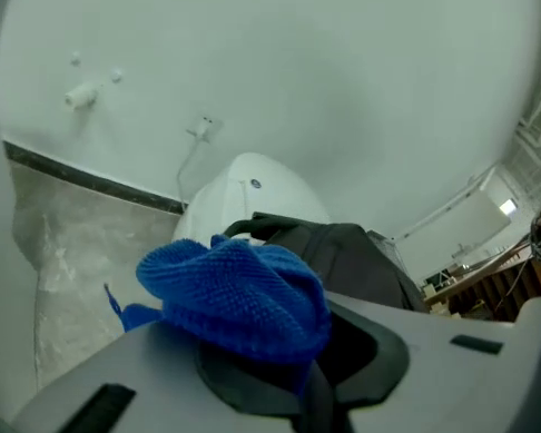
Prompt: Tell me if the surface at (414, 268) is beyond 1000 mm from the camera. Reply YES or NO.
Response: YES

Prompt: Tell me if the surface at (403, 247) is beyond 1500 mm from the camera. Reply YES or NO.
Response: YES

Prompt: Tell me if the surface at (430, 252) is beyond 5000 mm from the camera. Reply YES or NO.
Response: NO

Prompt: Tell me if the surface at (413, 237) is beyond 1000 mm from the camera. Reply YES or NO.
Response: YES

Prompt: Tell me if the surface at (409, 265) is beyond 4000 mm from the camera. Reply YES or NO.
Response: NO

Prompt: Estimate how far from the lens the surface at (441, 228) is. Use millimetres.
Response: 2054 mm

